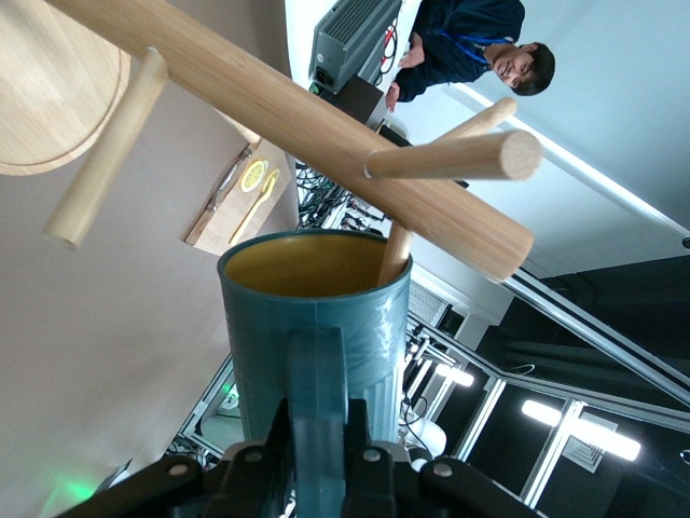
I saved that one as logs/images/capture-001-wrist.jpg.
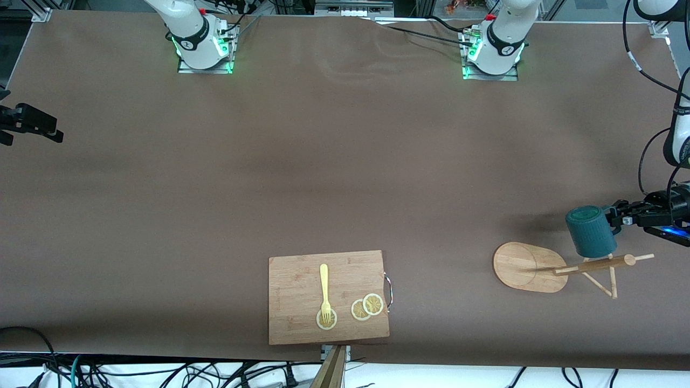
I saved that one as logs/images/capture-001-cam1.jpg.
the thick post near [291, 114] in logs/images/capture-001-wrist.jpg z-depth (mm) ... 149
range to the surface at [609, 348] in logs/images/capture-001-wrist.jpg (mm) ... 811
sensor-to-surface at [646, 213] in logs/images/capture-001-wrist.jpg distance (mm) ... 3117
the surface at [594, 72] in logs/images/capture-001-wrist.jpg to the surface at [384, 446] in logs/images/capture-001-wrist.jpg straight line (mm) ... 3029
